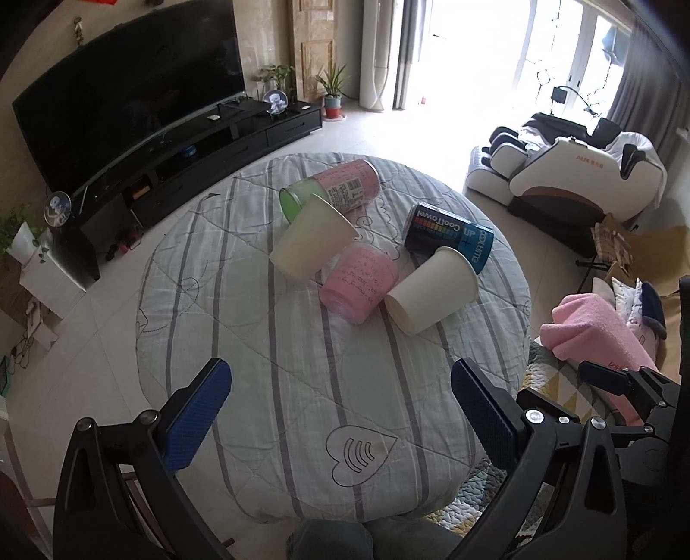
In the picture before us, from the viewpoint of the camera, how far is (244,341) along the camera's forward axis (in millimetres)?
277

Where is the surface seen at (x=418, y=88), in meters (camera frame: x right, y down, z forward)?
(0.879, -2.157, 2.259)

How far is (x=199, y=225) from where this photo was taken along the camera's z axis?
0.37m

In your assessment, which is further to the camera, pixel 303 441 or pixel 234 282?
pixel 234 282

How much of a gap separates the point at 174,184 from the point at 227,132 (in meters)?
0.49

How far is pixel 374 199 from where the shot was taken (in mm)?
405

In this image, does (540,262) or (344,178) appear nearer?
(344,178)

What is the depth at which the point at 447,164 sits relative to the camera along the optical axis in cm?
175.6

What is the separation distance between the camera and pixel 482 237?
0.29 meters

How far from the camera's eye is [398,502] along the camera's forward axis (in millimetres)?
190

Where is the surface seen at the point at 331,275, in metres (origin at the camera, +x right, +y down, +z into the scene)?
(-0.008, -0.008, 0.276)

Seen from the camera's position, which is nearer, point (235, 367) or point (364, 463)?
point (364, 463)

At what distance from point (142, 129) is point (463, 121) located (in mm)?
2999

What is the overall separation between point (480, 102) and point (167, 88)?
10.944 feet

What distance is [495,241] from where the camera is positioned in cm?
36.5

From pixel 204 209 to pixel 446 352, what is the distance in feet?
1.36

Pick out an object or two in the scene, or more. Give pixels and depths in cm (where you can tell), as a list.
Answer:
- pink cup [360, 282]: 26.2 cm
- striped grey cloth [267, 388]: 25.0 cm
- white massage chair [573, 172]
- black stand [252, 138]: 152.9 cm

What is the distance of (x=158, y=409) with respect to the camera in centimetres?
22.8
